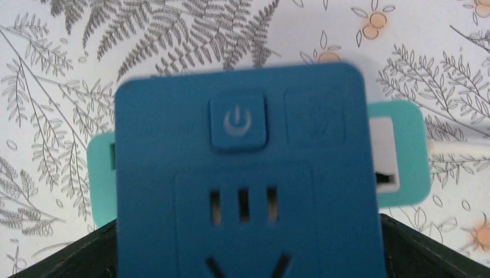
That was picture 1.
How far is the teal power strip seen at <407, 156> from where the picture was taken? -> About 112 mm
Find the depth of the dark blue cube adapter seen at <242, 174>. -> About 55 mm
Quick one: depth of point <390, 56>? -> About 143 mm
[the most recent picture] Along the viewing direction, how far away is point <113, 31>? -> About 152 mm
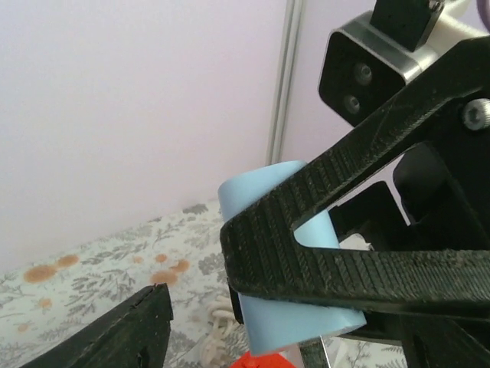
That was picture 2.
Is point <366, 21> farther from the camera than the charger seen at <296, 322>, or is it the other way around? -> Point <366, 21>
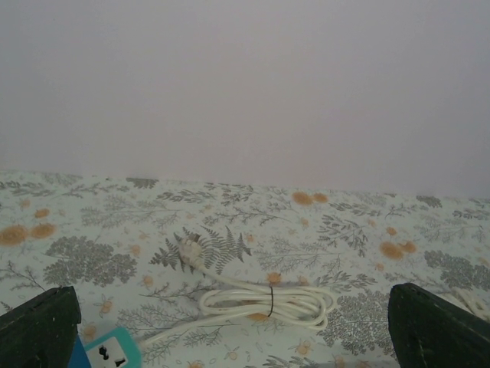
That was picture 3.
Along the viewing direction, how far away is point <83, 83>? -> About 483 mm
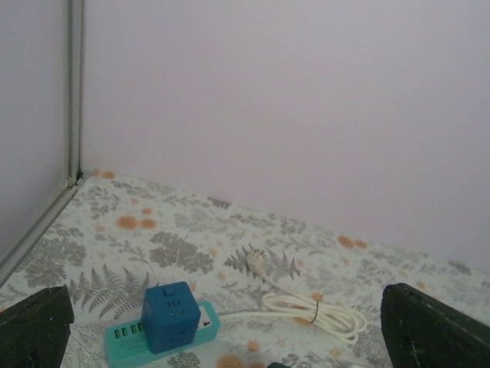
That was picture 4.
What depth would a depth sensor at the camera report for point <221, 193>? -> About 770 mm
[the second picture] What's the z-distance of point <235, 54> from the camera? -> About 662 mm
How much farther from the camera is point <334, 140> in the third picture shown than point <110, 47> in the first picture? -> 467 mm
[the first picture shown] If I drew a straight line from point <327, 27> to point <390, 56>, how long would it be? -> About 40 mm
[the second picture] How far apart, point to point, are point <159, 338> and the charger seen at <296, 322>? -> About 41 mm
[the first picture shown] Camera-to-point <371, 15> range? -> About 144 mm
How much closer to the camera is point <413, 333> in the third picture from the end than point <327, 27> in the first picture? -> 66 mm
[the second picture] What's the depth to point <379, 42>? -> About 125 mm
